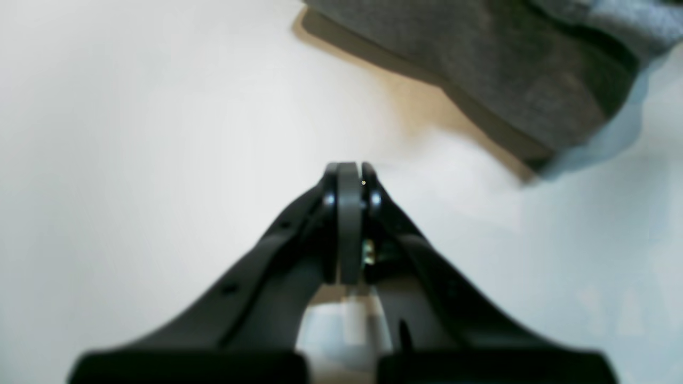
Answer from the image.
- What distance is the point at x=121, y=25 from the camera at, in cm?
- 13.6 cm.
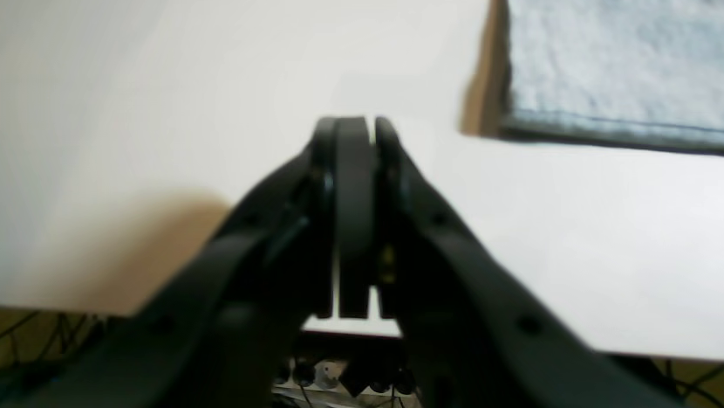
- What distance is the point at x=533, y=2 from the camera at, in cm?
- 17.3 cm.
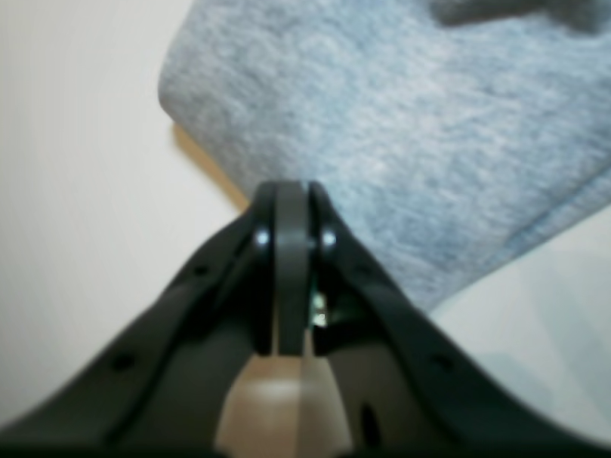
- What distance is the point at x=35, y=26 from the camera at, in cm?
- 19.9 cm.
